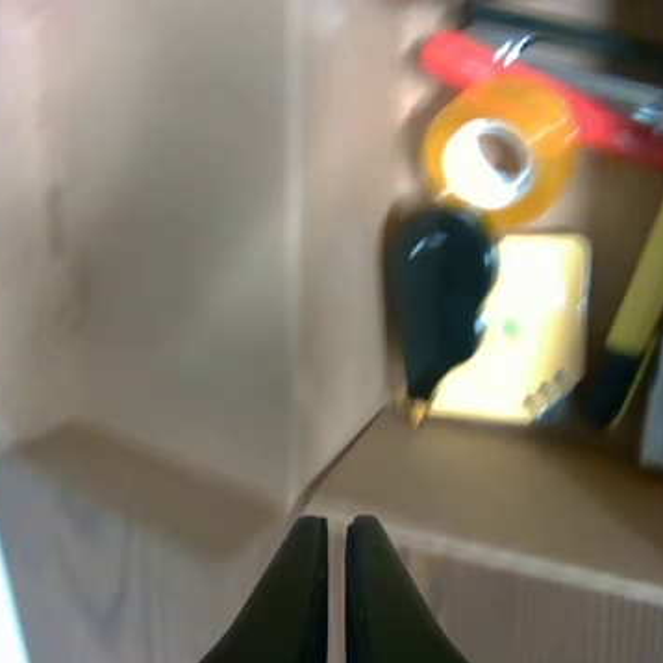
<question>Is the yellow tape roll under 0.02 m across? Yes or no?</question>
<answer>No</answer>
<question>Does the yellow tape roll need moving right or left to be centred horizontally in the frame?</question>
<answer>Left</answer>
